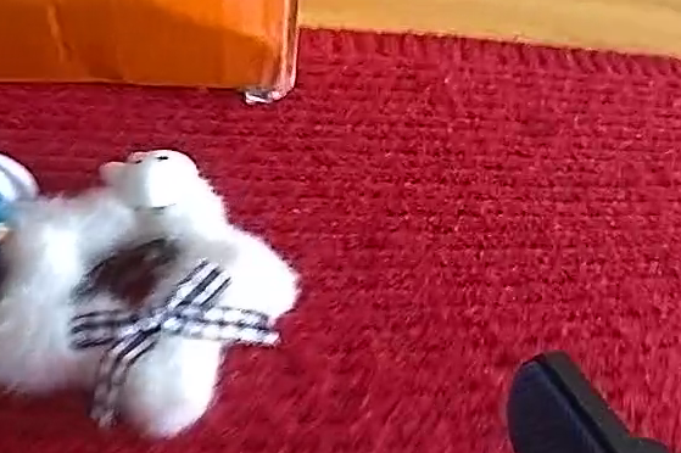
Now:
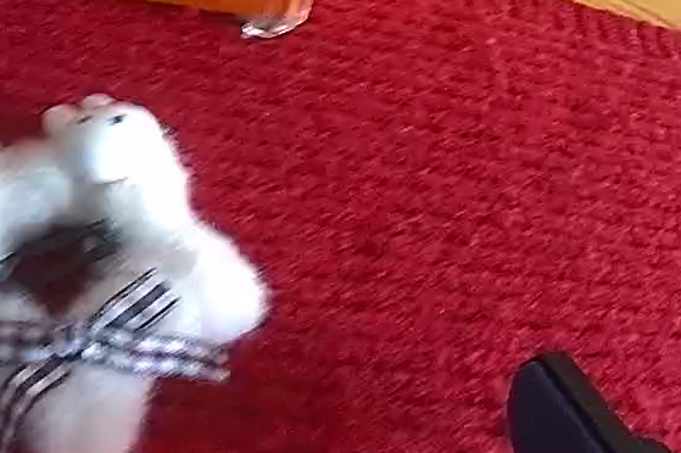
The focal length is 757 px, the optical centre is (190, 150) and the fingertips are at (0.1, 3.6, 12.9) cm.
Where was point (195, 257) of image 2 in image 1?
[238, 250]
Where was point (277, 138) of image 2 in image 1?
[285, 173]
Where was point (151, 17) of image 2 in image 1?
[170, 98]
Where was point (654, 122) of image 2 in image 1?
[596, 121]
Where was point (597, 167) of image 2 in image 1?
[551, 161]
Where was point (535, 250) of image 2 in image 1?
[508, 228]
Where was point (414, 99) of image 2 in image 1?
[391, 132]
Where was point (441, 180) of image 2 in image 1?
[422, 188]
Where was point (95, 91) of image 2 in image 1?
[138, 151]
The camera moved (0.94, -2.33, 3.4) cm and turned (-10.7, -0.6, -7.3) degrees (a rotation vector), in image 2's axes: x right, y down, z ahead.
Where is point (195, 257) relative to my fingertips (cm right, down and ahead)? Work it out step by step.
Match in image 1: (238, 250)
Lens distortion: small
Corrected for the turn = (238, 250) rotated by (10.7, 0.6, 7.3) degrees = (242, 114)
Disparity in y = 114 - 257 = -143 px
Pixels from centre = 114 - 150 = -36 px
Depth = (focal length * move down - pixels from centre * move ahead) / disparity = (757 * (-2.33) - (-36) * 3.4) / (-143) = (-1763.81 - (-122.4)) / (-143) = -1641.41 / (-143) = 11.5 cm
Right of the camera = (x - centre x) * depth / focal length = (195 - 190) * 11.5 / 757 = 0.1 cm
Down from the camera = (y - centre y) * depth / focal length = (257 - 150) * 11.5 / 757 = 1.6 cm
From the fingertips = (right, down, depth) - fingertips = (0.1, 1.6, 11.5) - (0.1, 3.6, 12.9) = (0.0, -2.0, -1.4) cm
If I closed now, would that point be between the fingertips? no
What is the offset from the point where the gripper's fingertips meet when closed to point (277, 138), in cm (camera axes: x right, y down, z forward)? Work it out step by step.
Match in image 1: (285, 173)
Lens distortion: small
Corrected for the turn = (285, 173) rotated by (10.7, 0.6, 7.3) degrees = (299, 44)
Disparity in y = 44 - 138 = -94 px
Pixels from centre = 44 - 150 = -106 px
Depth = (focal length * move down - pixels from centre * move ahead) / disparity = (757 * (-2.33) - (-106) * 3.4) / (-94) = (-1763.81 - (-360.4)) / (-94) = -1403.41 / (-94) = 14.9 cm
Right of the camera = (x - centre x) * depth / focal length = (277 - 190) * 14.9 / 757 = 1.7 cm
Down from the camera = (y - centre y) * depth / focal length = (138 - 150) * 14.9 / 757 = -0.2 cm
From the fingertips = (right, down, depth) - fingertips = (1.7, -0.2, 14.9) - (0.1, 3.6, 12.9) = (1.6, -3.8, 2.0) cm
If I closed now, would that point be between the fingertips? no
